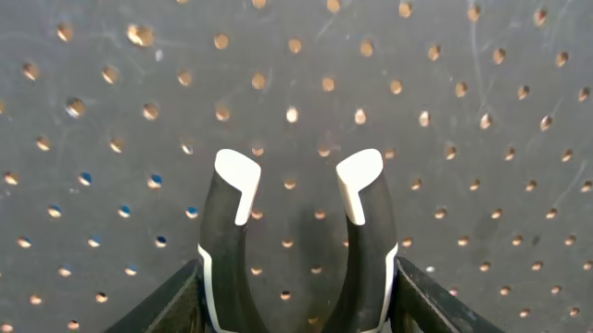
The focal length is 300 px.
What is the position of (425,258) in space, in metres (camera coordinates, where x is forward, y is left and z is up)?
(0.132, -0.060, -0.040)

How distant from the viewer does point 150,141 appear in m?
0.111

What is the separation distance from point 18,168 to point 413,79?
5.93 inches

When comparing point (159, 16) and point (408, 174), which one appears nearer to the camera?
point (159, 16)

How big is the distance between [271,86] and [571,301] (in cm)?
17.4

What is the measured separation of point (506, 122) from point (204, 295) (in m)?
0.129

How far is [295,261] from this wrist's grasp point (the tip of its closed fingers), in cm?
3.2

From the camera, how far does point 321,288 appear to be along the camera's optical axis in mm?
132

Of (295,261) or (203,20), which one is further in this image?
(295,261)

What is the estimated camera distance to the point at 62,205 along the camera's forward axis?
0.114 m

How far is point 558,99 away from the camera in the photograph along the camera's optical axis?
0.394 feet

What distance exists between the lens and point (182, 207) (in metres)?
0.118

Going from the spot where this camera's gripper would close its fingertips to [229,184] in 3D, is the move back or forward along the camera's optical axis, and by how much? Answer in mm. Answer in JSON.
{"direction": "back", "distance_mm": 19}

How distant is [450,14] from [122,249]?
0.507ft

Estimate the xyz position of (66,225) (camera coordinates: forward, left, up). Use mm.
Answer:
(116, 87, -23)

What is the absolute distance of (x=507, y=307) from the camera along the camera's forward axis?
14.2 cm

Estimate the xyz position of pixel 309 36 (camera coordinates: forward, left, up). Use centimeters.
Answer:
(10.7, -0.7, 4.7)

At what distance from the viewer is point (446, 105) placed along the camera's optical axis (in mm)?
117

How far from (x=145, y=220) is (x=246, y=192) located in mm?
63

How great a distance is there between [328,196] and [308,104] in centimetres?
3.8

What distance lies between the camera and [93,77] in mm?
104

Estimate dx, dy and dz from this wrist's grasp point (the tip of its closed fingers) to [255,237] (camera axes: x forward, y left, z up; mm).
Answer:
(27, 15, 7)

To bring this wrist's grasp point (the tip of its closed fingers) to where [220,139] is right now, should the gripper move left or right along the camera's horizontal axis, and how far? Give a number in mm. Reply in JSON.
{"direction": "left", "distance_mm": 26}

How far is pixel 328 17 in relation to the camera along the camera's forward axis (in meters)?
0.106
